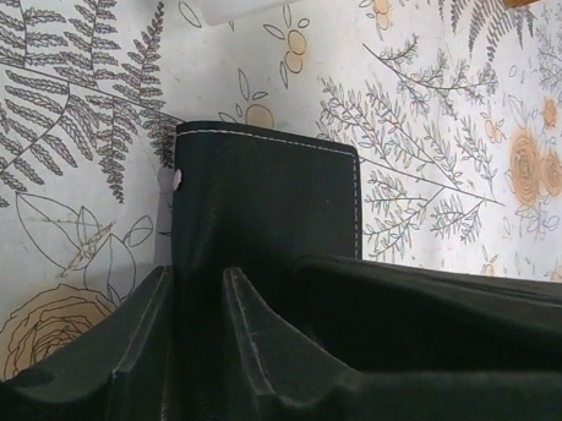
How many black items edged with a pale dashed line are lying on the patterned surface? There is one black item edged with a pale dashed line.
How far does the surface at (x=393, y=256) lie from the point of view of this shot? 9.1 inches from the camera.
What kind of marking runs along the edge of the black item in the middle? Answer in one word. Stitching
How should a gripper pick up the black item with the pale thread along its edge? Pinch it gently by its stitched edge and lift it slowly, since it looks soft and may bend.
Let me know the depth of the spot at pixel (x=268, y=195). Roughly 6.4 inches.
